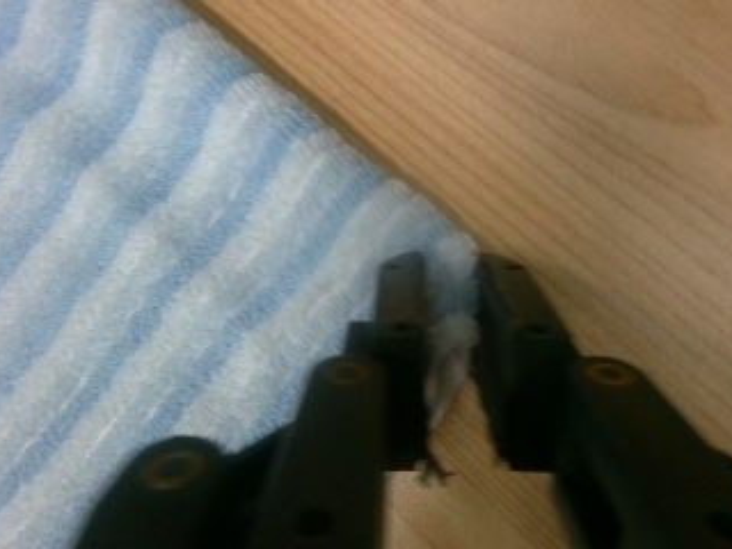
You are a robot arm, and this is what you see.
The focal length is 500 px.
the towel at (122, 250) range from camera (cm): 11.0
